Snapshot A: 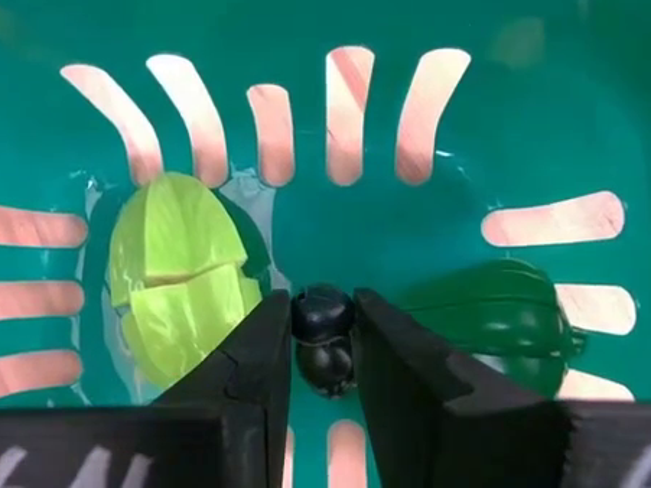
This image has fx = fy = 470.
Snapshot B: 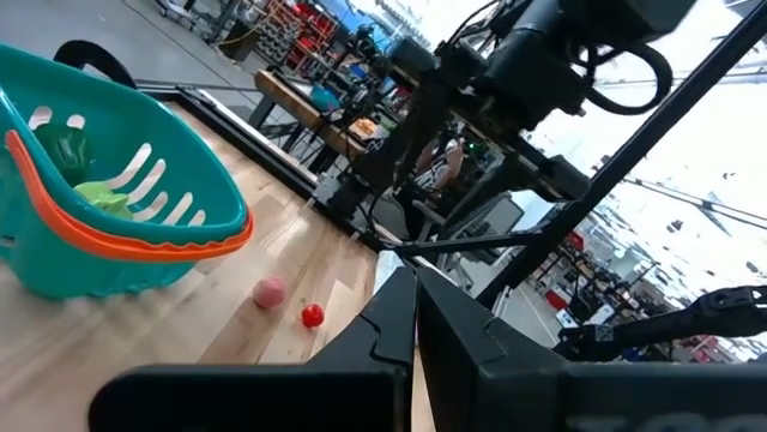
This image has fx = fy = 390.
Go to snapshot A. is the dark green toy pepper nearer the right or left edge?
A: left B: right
B
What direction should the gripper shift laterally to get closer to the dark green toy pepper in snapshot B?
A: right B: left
B
